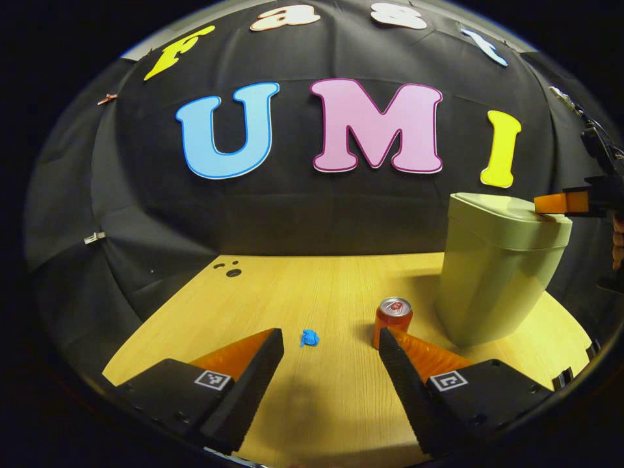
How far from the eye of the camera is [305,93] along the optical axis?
0.437 meters

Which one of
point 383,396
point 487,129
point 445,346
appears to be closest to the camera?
point 383,396

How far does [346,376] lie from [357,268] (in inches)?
16.10

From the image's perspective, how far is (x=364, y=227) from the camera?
623mm

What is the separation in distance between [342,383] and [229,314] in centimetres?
32.0

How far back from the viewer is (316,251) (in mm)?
693

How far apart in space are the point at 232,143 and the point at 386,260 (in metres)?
0.642

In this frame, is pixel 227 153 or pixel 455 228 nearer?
pixel 455 228

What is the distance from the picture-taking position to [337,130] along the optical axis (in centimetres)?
47.7

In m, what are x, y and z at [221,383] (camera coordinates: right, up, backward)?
(-0.043, -0.074, -0.063)

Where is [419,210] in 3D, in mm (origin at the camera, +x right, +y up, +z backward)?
(316, 81, -554)

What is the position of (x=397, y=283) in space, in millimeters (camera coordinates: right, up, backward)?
(238, -158, -533)

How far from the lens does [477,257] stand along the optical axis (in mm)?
235

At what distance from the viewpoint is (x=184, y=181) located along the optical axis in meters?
0.568

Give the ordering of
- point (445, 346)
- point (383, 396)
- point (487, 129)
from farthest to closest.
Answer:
point (487, 129), point (445, 346), point (383, 396)

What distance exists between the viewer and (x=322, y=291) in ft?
1.754

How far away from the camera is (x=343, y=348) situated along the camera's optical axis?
336 mm

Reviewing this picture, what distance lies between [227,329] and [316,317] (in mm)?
206

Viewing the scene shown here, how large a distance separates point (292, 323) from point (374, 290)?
0.774ft

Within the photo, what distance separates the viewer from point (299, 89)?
1.421ft

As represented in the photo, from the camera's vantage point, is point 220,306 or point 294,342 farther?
point 220,306

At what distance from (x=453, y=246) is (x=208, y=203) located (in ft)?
2.244
